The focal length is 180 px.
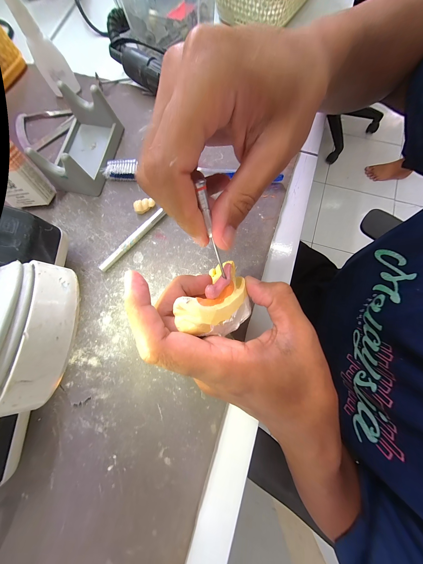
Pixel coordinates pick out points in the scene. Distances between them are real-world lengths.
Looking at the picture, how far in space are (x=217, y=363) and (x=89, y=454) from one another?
156mm

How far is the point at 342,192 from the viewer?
1079mm

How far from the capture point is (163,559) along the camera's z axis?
0.134 metres

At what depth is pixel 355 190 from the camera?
1070mm

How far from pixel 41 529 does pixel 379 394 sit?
0.318 metres

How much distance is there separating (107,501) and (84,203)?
269 millimetres

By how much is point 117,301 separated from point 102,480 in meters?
0.142

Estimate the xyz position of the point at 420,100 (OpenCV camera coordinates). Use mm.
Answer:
(218, -189, 191)

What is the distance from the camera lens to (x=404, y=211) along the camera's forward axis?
1007 millimetres

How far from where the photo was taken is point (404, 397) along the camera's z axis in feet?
0.557

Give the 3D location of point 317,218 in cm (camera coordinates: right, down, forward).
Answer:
(60.3, -36.0, 104.0)

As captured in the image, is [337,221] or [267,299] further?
[337,221]

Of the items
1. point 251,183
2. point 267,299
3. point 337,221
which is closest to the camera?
point 251,183

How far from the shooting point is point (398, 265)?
0.776ft

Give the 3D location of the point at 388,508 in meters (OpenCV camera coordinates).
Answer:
(0.163, 0.209, 0.168)

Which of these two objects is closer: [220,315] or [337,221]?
[220,315]

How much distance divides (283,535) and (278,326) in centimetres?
81.5

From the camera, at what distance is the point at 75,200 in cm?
20.1

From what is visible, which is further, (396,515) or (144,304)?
(396,515)

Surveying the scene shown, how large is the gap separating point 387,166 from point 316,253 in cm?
105.6

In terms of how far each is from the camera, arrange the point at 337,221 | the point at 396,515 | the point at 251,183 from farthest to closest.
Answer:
the point at 337,221 > the point at 396,515 > the point at 251,183

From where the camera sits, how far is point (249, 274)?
0.592ft

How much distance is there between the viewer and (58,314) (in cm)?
6.8
